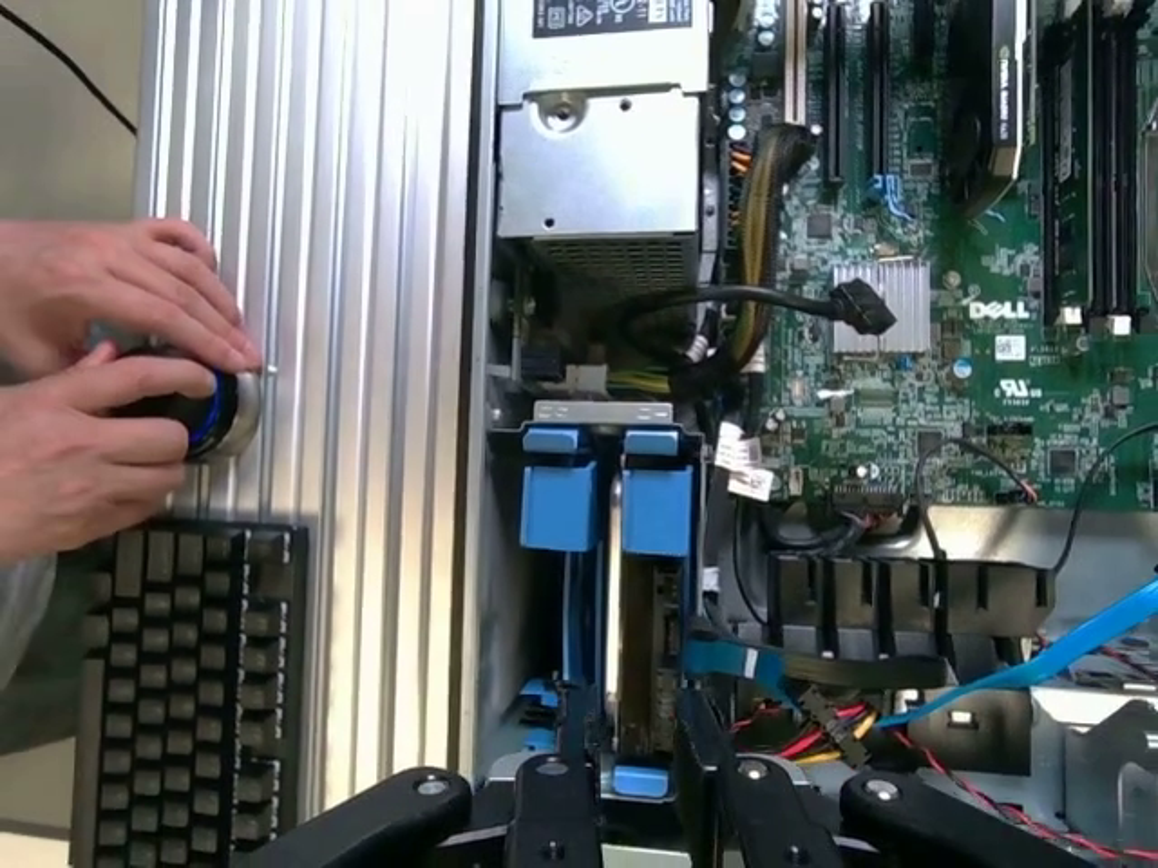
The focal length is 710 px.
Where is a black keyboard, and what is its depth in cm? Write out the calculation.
Pixel: (190, 688)
Edges: (81, 691), (300, 701)
Size in the image = sqrt((300 - 81)^2 + (701 - 691)^2) = 219 px
True size: about 12.4 cm
Depth = focal length * true size / size in the image = 710 * 12.4 / 219 = 40.2 cm
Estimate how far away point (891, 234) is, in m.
0.348
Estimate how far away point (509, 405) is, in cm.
25.2
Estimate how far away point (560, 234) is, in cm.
22.3
